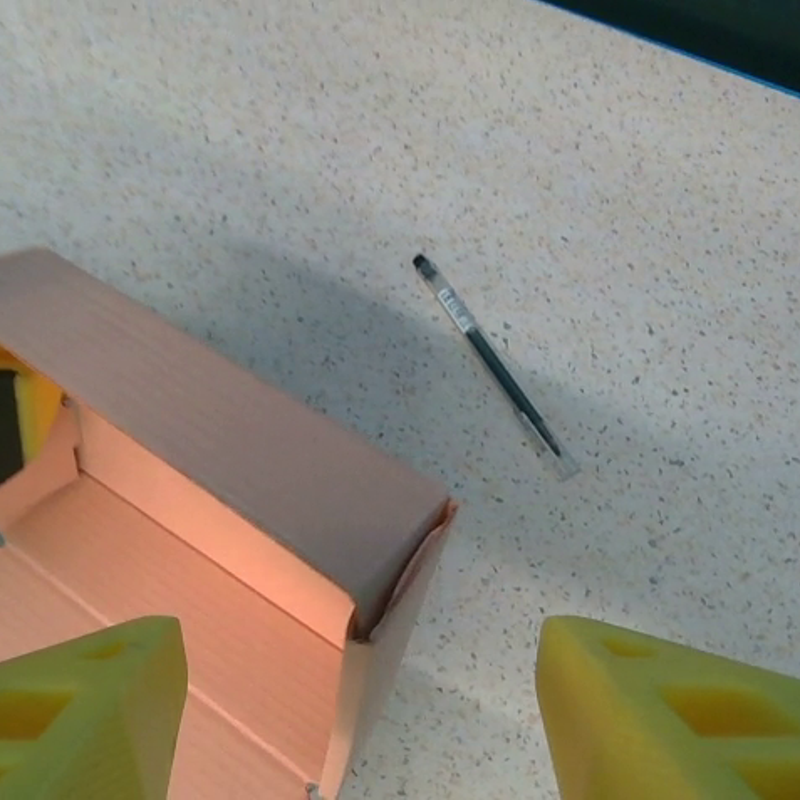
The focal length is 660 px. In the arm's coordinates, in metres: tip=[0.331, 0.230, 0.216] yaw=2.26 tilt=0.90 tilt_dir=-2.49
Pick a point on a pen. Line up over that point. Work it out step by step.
Pen: pixel (544, 443)
Going straight down, the gripper lands at: (352, 666)
Gap right in the picture: about 0.100 m
Gap up in the picture: about 0.112 m
Picture right, in the arm's axes = (cos(yaw), sin(yaw)) = (cos(2.26), sin(2.26)) = (-0.636, 0.772)
Picture up, in the arm's axes = (-sin(yaw), cos(yaw)) = (-0.772, -0.636)
Move = gap right * picture right + gap up * picture up = 0.100 * (-0.636, 0.772) + 0.112 * (-0.772, -0.636) = (-0.150, 0.006) m
Goal = tip + move = (0.331, 0.230) + (-0.150, 0.006) = (0.181, 0.236) m
Distance to move = sqrt((-0.150)^2 + 0.006^2) = 0.150 m
Already lined up (within 0.02 m)? 0.150 >= 0.02, so no
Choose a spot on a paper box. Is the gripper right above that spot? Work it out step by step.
Paper box: pixel (198, 443)
Going straight down, the gripper lands at: (352, 666)
Gap right in the picture: about -0.034 m
Gap up in the picture: about 0.046 m
Picture right, in the arm's axes = (cos(yaw), sin(yaw)) = (cos(2.26), sin(2.26)) = (-0.636, 0.772)
Picture up, in the arm's axes = (-sin(yaw), cos(yaw)) = (-0.772, -0.636)
Move = gap right * picture right + gap up * picture up = -0.034 * (-0.636, 0.772) + 0.046 * (-0.772, -0.636) = (-0.014, -0.056) m
Goal = tip + move = (0.331, 0.230) + (-0.014, -0.056) = (0.317, 0.174) m
Distance to move = sqrt((-0.014)^2 + (-0.056)^2) = 0.058 m
Lined up (within 0.02 m)? 0.058 >= 0.02, so no
